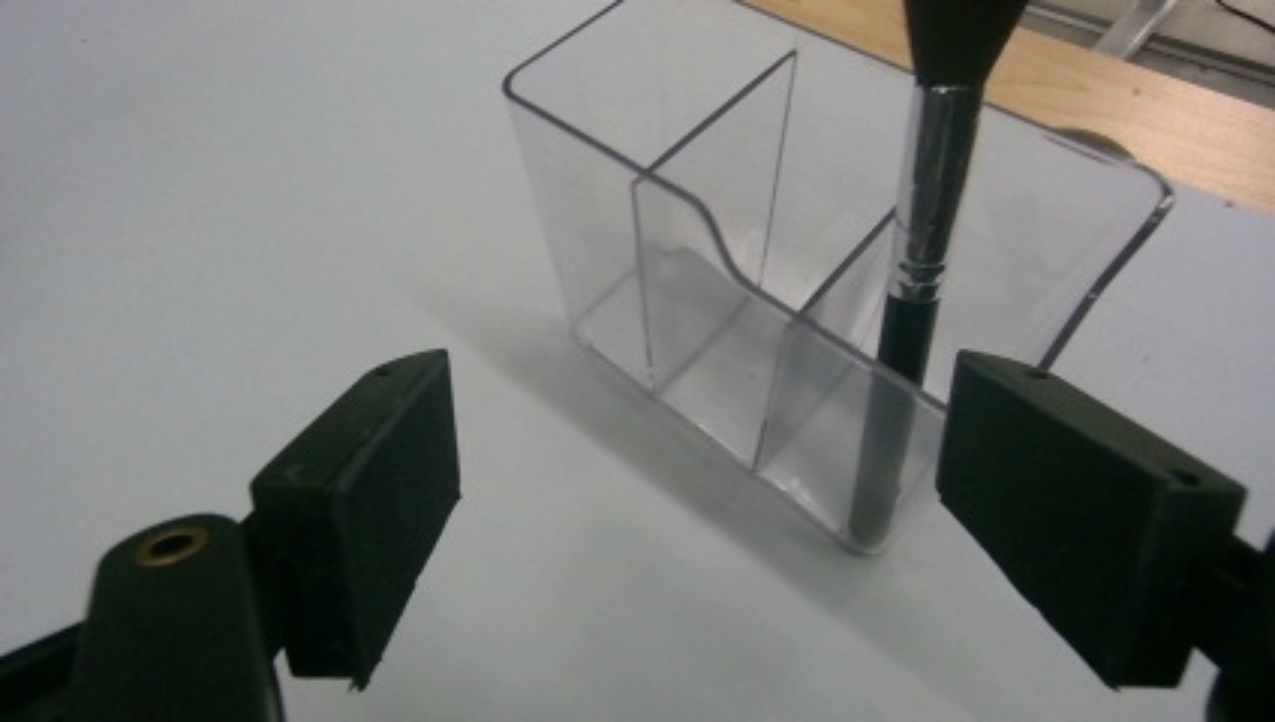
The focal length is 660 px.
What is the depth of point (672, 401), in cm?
21.0
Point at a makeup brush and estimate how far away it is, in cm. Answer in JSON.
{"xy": [930, 182], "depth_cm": 13.5}
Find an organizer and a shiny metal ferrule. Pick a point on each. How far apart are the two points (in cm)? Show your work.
Organizer: at (711, 127), depth ≈ 14.7 cm
Shiny metal ferrule: at (945, 106), depth ≈ 12.8 cm
Offset across the image ≈ 4.4 cm
Depth offset = 14.7 - 12.8 = 1.9 cm
Total distance = √(offset across the image² + depth offset²) = √(4.4² + 1.9²) = 4.8 cm
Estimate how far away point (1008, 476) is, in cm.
8.4
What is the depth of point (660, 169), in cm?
14.0
